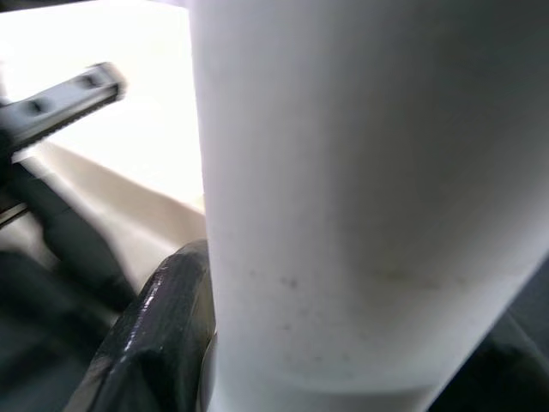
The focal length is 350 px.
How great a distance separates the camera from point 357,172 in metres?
0.05

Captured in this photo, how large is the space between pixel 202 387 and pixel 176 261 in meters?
0.03

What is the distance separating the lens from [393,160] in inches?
1.81

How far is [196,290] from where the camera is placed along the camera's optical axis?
0.212 ft

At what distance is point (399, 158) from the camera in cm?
4.6

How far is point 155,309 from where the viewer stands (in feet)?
0.20

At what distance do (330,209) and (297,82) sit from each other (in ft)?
0.06

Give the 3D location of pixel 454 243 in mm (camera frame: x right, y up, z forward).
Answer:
(27, -6, 52)

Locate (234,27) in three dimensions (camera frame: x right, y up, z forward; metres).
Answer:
(-0.005, 0.023, 0.046)

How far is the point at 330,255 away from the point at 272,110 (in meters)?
0.02

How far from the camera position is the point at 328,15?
41 mm

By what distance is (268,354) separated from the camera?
0.189 feet

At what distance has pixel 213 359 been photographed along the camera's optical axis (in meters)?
0.07

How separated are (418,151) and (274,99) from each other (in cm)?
2.1

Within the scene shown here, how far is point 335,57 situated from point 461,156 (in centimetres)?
2.1

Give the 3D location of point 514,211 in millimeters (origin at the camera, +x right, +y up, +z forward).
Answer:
(35, -1, 51)

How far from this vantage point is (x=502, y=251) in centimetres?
5.4
